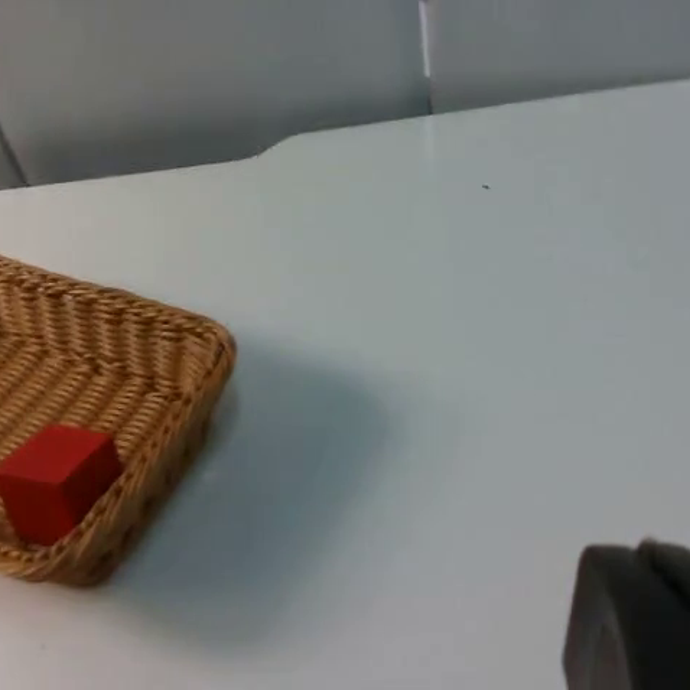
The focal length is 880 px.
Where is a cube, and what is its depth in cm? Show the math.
Position in the image: (58, 474)
Endpoints: (8, 518), (110, 437)
Apparent span = sqrt((110 - 8)**2 + (518 - 437)**2) = 130 px
True span ~ 7.4 cm
Depth = focal length * true span / apparent span = 880 * 7.4 / 130 = 50.1 cm
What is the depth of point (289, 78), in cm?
79.6
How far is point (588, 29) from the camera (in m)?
0.75
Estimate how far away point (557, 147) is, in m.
0.74
